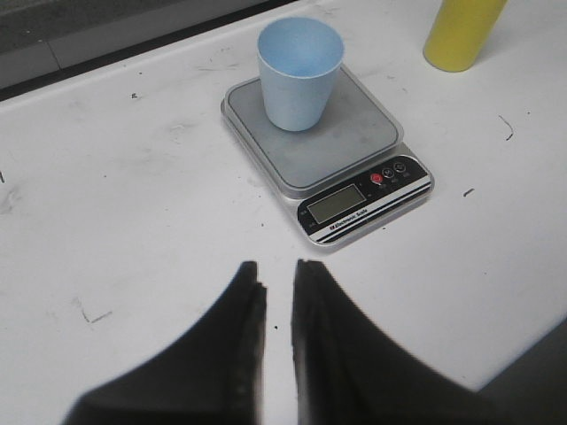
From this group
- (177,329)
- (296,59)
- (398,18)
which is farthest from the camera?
(398,18)

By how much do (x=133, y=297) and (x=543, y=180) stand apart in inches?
16.61

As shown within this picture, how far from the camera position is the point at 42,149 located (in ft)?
1.457

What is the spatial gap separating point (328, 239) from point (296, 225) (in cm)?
3.2

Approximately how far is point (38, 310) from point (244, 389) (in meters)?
0.354

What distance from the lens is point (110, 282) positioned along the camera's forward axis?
0.374 metres

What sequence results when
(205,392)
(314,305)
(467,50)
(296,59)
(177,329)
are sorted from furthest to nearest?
(467,50) > (296,59) > (177,329) > (314,305) > (205,392)

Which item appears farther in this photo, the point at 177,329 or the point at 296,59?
the point at 296,59

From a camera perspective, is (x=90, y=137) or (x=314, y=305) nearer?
(x=314, y=305)

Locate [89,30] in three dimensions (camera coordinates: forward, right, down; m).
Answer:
(0.471, -0.210, -0.174)

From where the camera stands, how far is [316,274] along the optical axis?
0.106 meters

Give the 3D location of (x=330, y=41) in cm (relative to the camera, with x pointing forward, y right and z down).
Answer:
(38.4, 4.0, -13.4)

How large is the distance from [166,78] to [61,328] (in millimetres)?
289

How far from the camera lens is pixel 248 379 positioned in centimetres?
7.6

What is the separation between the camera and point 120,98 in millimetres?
486

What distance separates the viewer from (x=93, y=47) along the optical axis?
1.619 ft

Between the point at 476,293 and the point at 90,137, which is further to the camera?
the point at 90,137

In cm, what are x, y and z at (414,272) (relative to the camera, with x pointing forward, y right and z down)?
(39.5, 11.8, 7.2)

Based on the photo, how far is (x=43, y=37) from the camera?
1.453 ft

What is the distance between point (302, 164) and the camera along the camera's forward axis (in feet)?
1.334

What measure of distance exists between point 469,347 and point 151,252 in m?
0.284

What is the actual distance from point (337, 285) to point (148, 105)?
0.430 metres

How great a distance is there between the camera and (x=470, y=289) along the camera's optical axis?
38.9 centimetres
